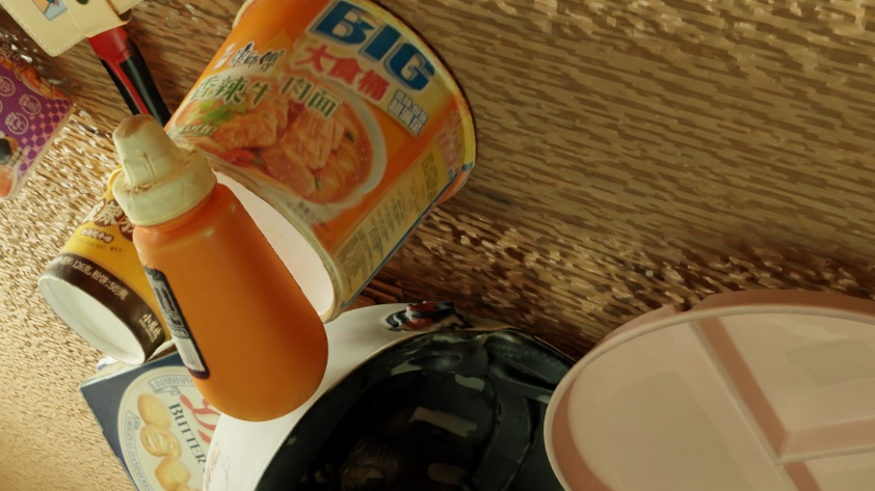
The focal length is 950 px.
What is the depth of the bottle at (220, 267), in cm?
41.9
